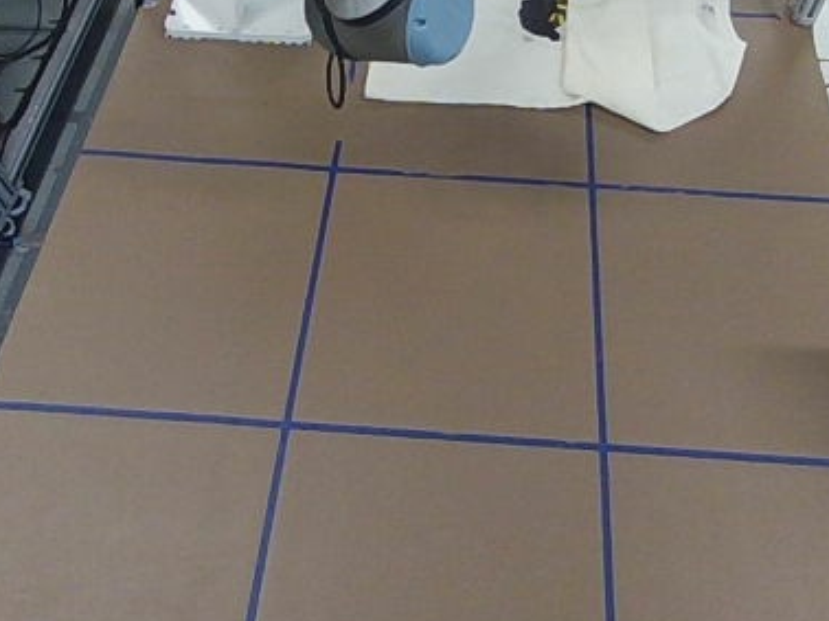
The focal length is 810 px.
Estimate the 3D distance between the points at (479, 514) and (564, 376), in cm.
21.0
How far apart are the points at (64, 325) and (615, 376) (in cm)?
74.6
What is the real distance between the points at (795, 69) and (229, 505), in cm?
112.5
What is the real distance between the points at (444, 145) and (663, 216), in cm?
35.5
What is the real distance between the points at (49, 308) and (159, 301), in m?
0.149
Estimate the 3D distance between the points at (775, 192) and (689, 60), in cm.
28.9
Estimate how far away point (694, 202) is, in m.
1.226
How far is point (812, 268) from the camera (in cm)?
115.9
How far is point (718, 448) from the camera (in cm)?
100.9
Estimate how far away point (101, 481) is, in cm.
98.6
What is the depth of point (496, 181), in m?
1.247
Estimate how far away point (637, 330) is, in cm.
110.5
